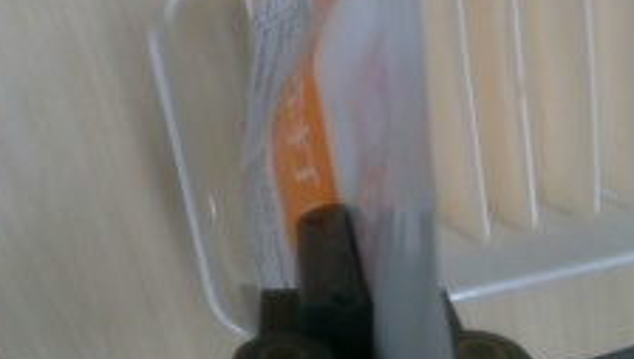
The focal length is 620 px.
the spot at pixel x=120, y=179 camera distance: 31 cm.
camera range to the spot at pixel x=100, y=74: 30 cm.
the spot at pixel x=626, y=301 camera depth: 37 cm.
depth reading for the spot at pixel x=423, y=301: 7 cm.
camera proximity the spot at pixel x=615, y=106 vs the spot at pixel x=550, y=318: The spot at pixel x=615, y=106.
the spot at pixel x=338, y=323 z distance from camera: 8 cm.
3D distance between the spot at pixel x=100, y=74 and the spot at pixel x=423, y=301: 27 cm.
